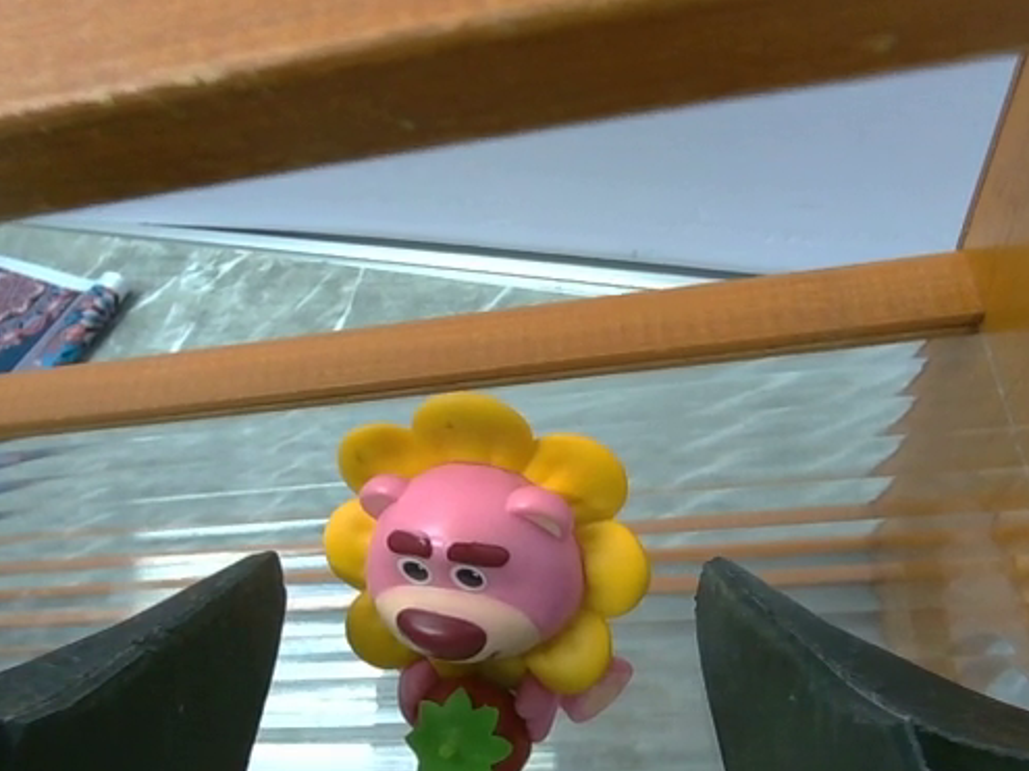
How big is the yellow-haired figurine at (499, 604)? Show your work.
Physical size ~ 6.2 cm
Edges: (446, 396), (534, 742)
Apparent size = sqrt((534 - 446)**2 + (742 - 396)**2) = 357 px
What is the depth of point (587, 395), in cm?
38.8
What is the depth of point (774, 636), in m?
0.104
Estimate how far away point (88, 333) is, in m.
0.482
